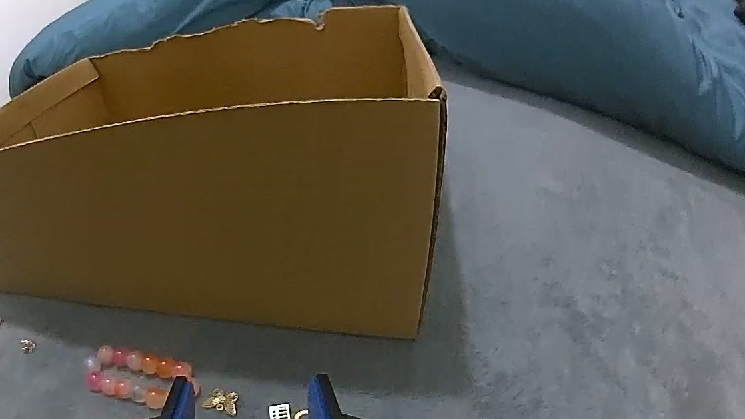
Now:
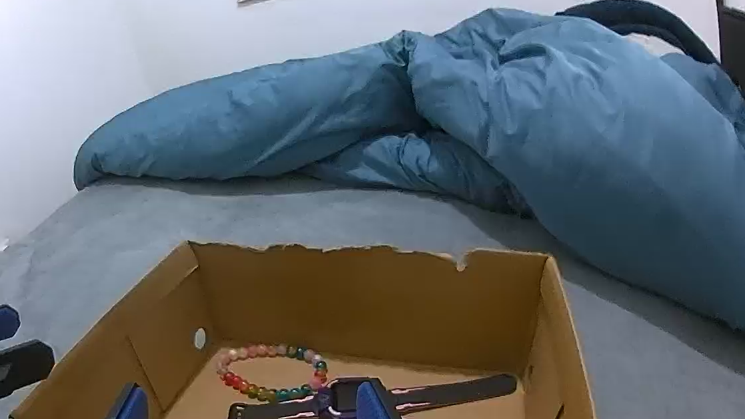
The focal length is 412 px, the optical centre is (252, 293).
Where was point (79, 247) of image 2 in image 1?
hidden
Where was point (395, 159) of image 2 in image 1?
[299, 15]
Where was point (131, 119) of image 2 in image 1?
[59, 23]
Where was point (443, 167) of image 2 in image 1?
hidden
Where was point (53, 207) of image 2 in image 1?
out of view
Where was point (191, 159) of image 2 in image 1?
[113, 43]
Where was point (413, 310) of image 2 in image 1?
[285, 75]
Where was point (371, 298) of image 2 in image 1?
[245, 70]
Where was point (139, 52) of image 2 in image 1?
out of view
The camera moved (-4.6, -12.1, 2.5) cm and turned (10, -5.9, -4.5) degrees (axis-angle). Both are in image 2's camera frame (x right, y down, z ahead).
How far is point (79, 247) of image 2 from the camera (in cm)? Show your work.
Same point in image 1: hidden, so can't triangulate
Depth by eye: about 61.2 cm
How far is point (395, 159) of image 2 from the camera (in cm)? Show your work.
Same point in image 1: (299, 15)
Lens distortion: too large to triangulate
Depth by eye: about 53.7 cm
